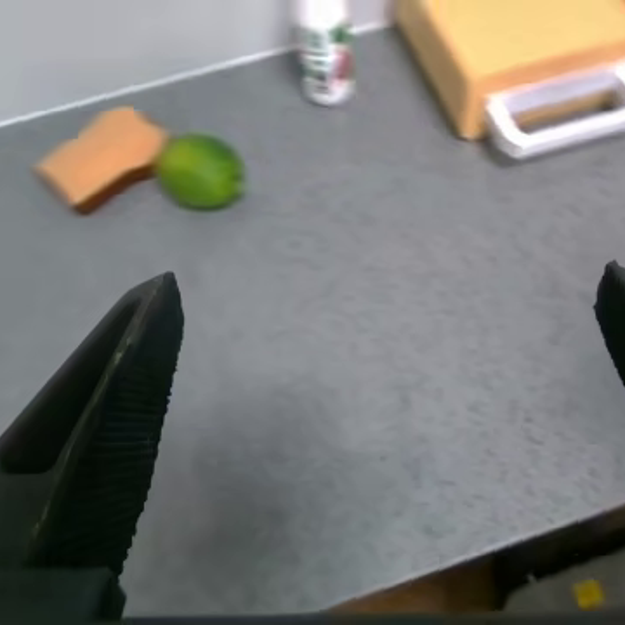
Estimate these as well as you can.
Moving the handle which way, right or left, would make it less off-centre in the picture? Answer: left
If the fruit seen at (x=200, y=165) and the handle were packed in a box in reverse order from how the photo shows them, which side would the fruit seen at (x=200, y=165) be on, right or left? Answer: right
